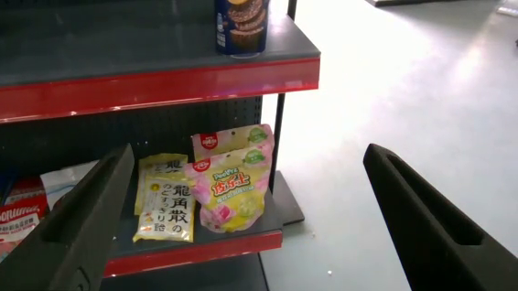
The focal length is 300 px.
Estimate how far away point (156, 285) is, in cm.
103.3
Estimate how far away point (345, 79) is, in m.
2.25
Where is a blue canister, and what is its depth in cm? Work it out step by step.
Location: (242, 14)
Edges: (216, 28), (266, 28)
Span in pixels = 266 - 216 = 50 px
Physical span: about 6.2 cm
Distance from the camera = focal length * physical span / span in pixels = 300 * 6.2 / 50 = 37.2 cm
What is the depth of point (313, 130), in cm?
186.4
